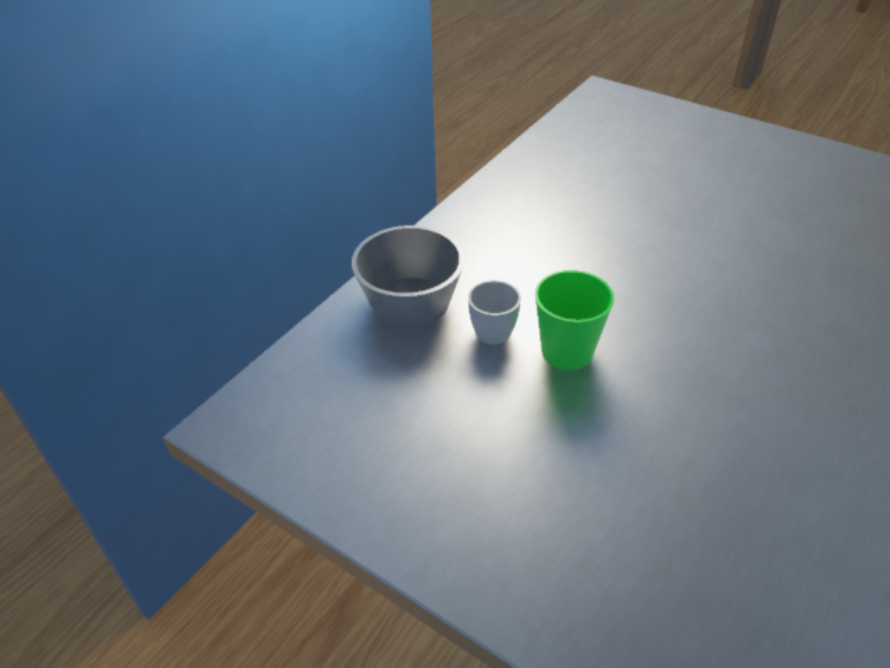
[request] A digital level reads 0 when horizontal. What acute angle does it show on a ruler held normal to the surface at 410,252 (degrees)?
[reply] 16
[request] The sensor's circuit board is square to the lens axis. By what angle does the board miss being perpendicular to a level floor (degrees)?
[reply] 44
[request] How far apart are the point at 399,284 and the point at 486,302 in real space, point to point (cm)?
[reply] 11.2
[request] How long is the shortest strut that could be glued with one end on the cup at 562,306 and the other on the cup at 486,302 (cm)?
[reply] 1.9
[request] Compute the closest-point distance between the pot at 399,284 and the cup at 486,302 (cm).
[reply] 1.8
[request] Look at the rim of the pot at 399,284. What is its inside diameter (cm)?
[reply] 11.0
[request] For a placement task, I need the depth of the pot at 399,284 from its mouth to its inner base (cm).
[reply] 5.8
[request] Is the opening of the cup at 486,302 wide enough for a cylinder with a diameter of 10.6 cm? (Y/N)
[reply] N.
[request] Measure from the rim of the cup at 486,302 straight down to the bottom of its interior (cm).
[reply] 4.7
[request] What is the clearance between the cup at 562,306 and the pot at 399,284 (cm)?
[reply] 8.7
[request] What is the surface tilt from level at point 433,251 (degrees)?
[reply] 74
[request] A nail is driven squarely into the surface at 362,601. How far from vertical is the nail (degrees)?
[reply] 0
